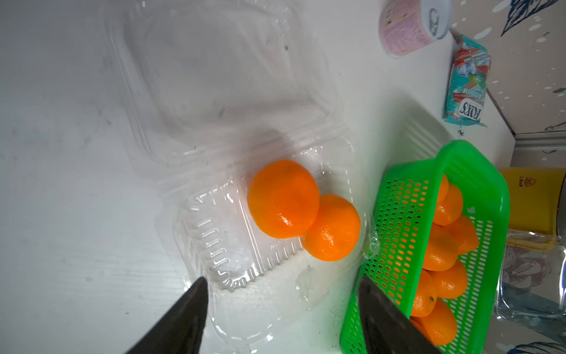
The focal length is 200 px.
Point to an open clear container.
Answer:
[220, 245]

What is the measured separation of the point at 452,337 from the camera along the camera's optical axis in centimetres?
33.1

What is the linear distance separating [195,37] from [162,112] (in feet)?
0.252

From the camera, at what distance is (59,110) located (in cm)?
15.4

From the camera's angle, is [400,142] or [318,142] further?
[400,142]

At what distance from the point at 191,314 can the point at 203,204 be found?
14.0 centimetres

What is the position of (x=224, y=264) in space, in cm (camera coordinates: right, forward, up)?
(-6.4, 22.2, -9.5)

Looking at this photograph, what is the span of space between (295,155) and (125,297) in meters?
0.218

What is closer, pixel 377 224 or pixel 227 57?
pixel 227 57

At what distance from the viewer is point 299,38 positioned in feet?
0.810

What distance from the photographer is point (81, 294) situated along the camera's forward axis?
0.168 metres

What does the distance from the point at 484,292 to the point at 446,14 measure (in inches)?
16.89

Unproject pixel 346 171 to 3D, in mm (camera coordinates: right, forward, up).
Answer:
(97, 298, 2)

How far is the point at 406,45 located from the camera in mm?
298

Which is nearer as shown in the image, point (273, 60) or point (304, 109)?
point (273, 60)

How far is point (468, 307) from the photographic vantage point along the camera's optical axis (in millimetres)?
353

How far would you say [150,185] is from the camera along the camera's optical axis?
0.185 meters

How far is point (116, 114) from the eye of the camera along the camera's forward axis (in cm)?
17.1
